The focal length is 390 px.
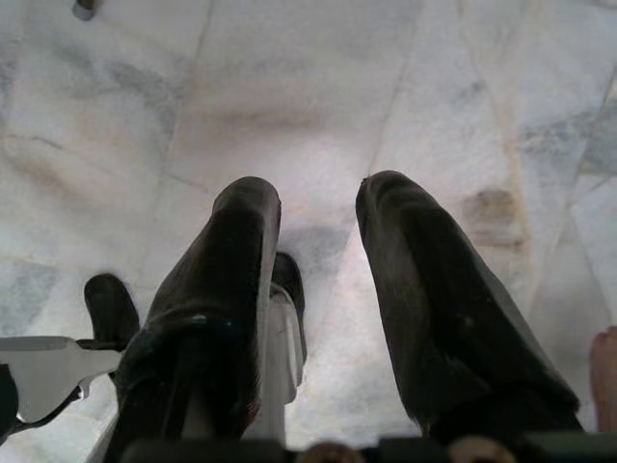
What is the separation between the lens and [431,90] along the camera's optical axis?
0.63 meters

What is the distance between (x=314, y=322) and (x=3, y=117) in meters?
0.63

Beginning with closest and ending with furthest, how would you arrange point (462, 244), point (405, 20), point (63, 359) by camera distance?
1. point (462, 244)
2. point (63, 359)
3. point (405, 20)

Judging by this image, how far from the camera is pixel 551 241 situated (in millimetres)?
660

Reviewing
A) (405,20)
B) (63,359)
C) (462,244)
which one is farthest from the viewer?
(405,20)

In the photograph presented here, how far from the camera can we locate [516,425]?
6.7 centimetres

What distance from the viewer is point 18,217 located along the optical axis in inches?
26.25

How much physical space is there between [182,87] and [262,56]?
0.463 ft

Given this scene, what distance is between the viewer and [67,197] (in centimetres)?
66.2

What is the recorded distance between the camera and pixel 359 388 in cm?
66.2

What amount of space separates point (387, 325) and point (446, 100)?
2.044 ft

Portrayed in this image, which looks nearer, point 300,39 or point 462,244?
point 462,244

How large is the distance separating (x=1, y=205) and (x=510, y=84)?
2.862 ft

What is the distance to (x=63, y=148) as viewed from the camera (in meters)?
0.66

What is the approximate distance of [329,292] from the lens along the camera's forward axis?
2.155 feet

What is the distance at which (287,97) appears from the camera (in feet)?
2.09

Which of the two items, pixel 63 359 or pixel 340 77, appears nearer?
pixel 63 359

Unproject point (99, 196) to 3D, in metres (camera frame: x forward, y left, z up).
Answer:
(0.660, 0.355, 0.052)

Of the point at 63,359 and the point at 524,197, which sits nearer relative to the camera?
the point at 63,359

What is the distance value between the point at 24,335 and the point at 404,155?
72.1cm

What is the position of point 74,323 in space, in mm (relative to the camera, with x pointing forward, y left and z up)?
(677, 408, -167)

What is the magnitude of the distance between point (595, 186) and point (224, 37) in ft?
2.16

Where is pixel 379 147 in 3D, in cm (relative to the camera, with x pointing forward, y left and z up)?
(64.1, -11.3, 13.0)
